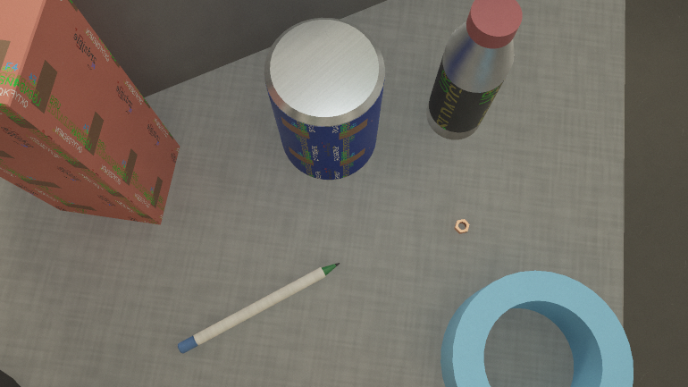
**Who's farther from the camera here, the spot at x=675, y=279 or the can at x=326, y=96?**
spot at x=675, y=279

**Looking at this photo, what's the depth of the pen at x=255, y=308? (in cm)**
41.1

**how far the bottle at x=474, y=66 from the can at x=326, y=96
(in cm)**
9.4

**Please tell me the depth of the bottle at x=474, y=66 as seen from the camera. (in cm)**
35.7

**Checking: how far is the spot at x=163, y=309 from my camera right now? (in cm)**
41.9

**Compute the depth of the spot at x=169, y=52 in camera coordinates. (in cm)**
43.0

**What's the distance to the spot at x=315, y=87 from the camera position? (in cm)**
34.9

